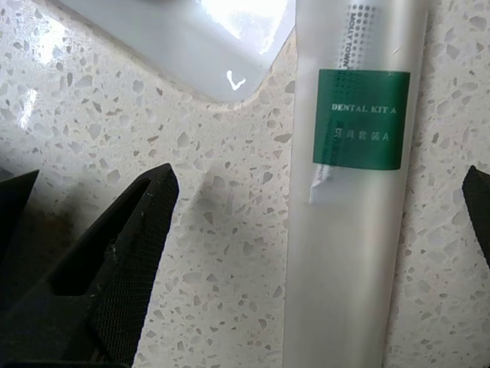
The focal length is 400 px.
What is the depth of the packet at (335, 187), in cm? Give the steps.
Real span ≈ 3.7 cm
Opposite edges: (290, 186), (405, 191)
Span in the image = √((405 - 290)² + (191 - 186)²) = 115 px
Distance from the camera = focal length × real span / span in the image = 400 × 3.7 / 115 = 12.9 cm
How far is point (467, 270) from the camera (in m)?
0.14
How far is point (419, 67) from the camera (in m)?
0.12
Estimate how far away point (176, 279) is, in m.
0.15
